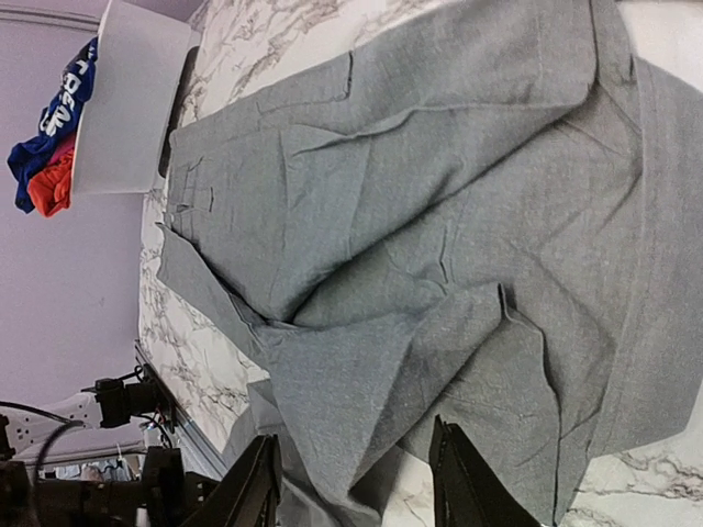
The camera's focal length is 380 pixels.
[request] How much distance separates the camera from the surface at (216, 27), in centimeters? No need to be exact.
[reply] roughly 48 cm
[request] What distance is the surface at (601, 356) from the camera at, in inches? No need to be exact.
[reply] roughly 5 in
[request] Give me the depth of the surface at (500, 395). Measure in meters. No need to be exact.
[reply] roughly 0.17 m
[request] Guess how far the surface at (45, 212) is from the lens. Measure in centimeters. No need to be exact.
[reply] roughly 46 cm
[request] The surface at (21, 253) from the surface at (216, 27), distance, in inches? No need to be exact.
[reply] roughly 24 in
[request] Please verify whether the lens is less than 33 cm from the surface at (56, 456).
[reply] no
